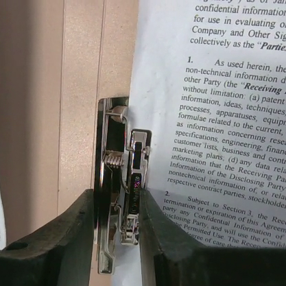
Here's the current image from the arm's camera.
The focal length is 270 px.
<question>Fingertips to the flat pinkish-brown card folder @ 82,103, what's the distance?</question>
<answer>Around 5.4 cm to the flat pinkish-brown card folder @ 82,103.</answer>
